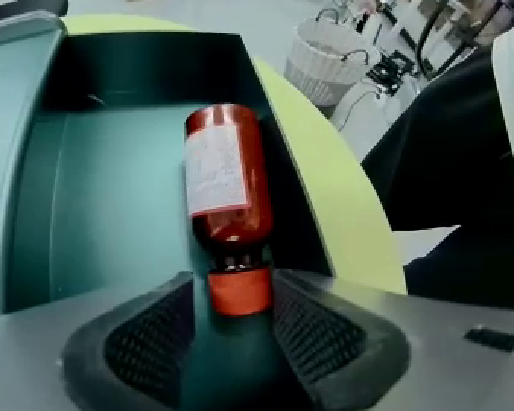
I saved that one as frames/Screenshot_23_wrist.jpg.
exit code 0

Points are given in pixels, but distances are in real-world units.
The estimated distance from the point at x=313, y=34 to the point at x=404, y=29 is 2.0 m.
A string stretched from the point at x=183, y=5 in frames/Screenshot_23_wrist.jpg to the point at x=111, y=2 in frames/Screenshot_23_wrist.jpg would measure 0.6 m.
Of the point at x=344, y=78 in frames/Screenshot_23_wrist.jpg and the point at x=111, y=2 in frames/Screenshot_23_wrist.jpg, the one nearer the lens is the point at x=344, y=78 in frames/Screenshot_23_wrist.jpg.
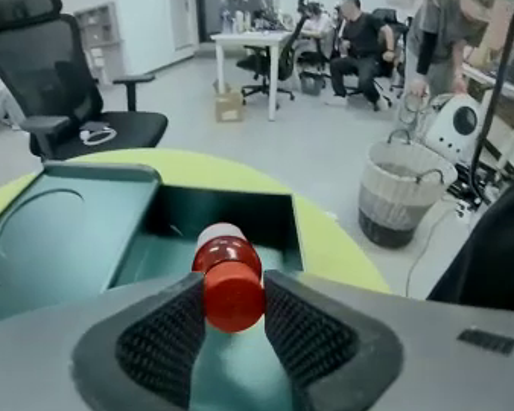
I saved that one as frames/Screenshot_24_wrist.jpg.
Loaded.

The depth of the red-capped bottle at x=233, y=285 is 0.1 m.
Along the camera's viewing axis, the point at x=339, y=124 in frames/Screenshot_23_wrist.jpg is 1.2 m out.
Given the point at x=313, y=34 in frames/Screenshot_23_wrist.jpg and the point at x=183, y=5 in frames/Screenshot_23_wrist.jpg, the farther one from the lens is the point at x=183, y=5 in frames/Screenshot_23_wrist.jpg.
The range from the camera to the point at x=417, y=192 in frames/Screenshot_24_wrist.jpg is 0.8 m.
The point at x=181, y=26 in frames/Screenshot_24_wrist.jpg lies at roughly 3.7 m from the camera.
